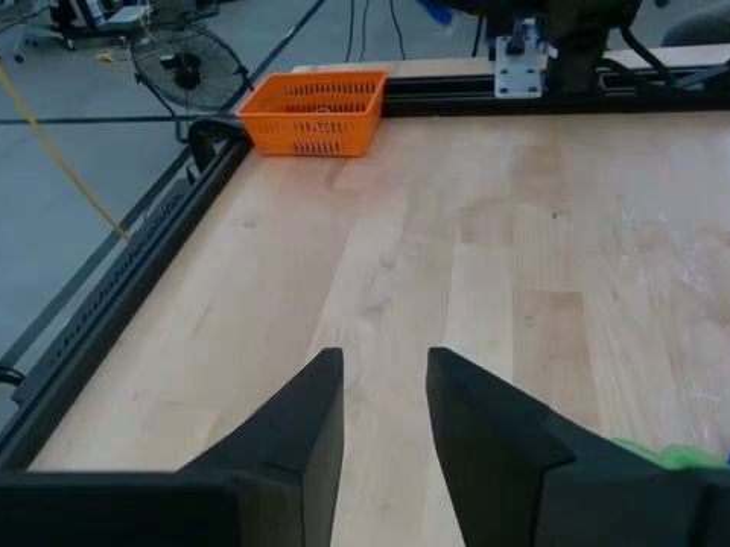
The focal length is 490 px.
Point 301,41 — depth? (Unit: inches)
137.1 in.
Camera-to-point 268,331 range? (Unit: inches)
14.6 in.
What's the camera depth reading for point 592,268? (Unit: inches)
15.3 in.
Is it more than 10 in from the camera to point 712,91? Return a boolean.
True
Distance of point 347,122 from the lens? (Unit: inches)
20.2 in.
For this image, determine the depth of point 292,38. (Unit: inches)
139.5 in.
Measure the straight-line distance from point 292,38 to point 592,268. (Unit: inches)
143.8 in.
